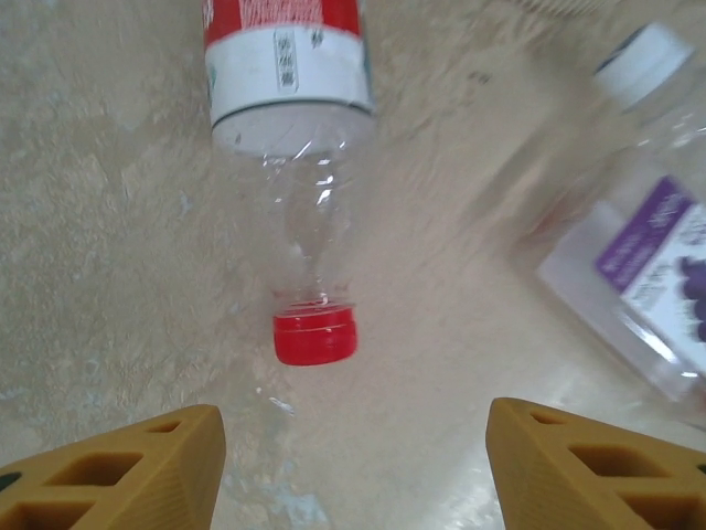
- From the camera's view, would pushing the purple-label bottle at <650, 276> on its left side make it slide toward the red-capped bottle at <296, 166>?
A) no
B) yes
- A
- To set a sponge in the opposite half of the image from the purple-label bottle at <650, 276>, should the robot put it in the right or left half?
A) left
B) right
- A
